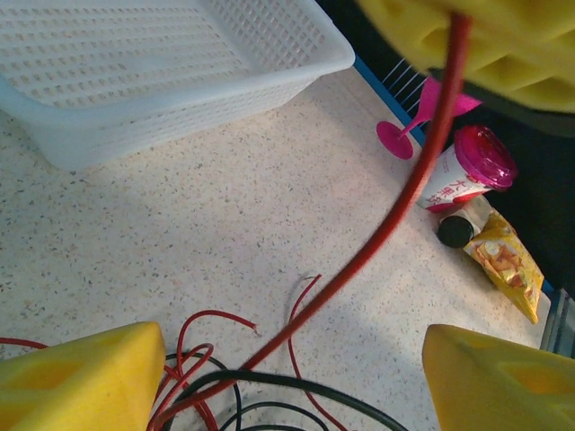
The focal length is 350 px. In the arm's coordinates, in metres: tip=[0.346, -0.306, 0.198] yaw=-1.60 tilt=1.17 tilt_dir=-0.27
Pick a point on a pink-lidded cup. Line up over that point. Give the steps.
Pink-lidded cup: pixel (476, 166)
Spot straight below the gripper: (151, 414)
Error right in the image ~ 0.288 m
Error up in the image ~ 0.268 m
Image right, in the arm's axes = (cos(yaw), sin(yaw)) = (cos(-1.60), sin(-1.60)) = (-0.029, -1.000)
Image up, in the arm's axes = (-sin(yaw), cos(yaw)) = (1.000, -0.029)
Move = error right * image right + error up * image up = 0.288 * (-0.029, -1.000) + 0.268 * (1.000, -0.029) = (0.260, -0.296) m
New position = tip + move = (0.346, -0.306) + (0.260, -0.296) = (0.606, -0.602) m
Length of the move = sqrt(0.260**2 + (-0.296)**2) = 0.394 m
Lined up to begin with (within 0.02 m)? 0.394 >= 0.02, so no
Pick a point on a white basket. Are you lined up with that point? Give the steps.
White basket: pixel (106, 80)
Spot straight below the gripper: (151, 414)
Error right in the image ~ -0.111 m
Error up in the image ~ 0.267 m
Image right, in the arm's axes = (cos(yaw), sin(yaw)) = (cos(-1.60), sin(-1.60)) = (-0.029, -1.000)
Image up, in the arm's axes = (-sin(yaw), cos(yaw)) = (1.000, -0.029)
Move = error right * image right + error up * image up = -0.111 * (-0.029, -1.000) + 0.267 * (1.000, -0.029) = (0.270, 0.103) m
New position = tip + move = (0.346, -0.306) + (0.270, 0.103) = (0.616, -0.203) m
Length of the move = sqrt(0.270**2 + 0.103**2) = 0.289 m
Lined up (within 0.02 m)? 0.289 >= 0.02, so no
